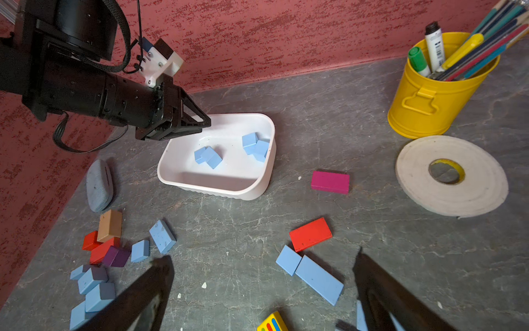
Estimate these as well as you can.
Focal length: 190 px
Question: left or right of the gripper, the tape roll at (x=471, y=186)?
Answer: right

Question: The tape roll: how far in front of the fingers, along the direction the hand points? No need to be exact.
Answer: 156 millimeters

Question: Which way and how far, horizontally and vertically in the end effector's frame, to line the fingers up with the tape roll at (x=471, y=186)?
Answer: right 292 millimeters, down 56 millimeters

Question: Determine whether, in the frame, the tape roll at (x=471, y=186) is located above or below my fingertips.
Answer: above

